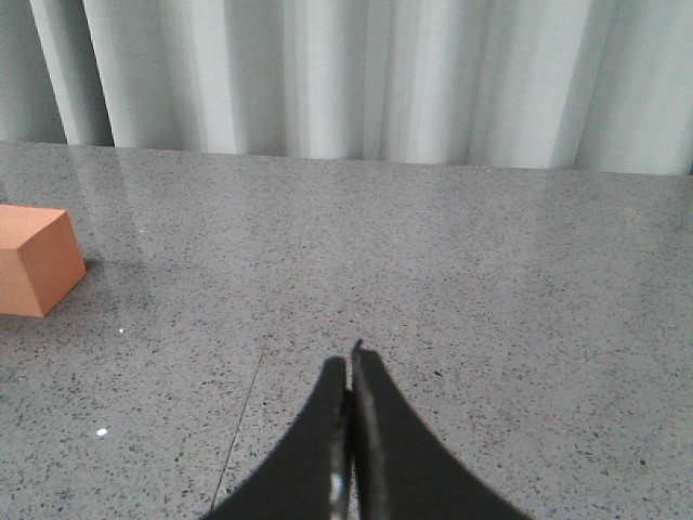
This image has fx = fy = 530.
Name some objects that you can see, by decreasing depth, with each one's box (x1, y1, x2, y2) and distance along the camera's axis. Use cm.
- white curtain: [0, 0, 693, 174]; 62.6 cm
- orange block: [0, 205, 86, 317]; 39.9 cm

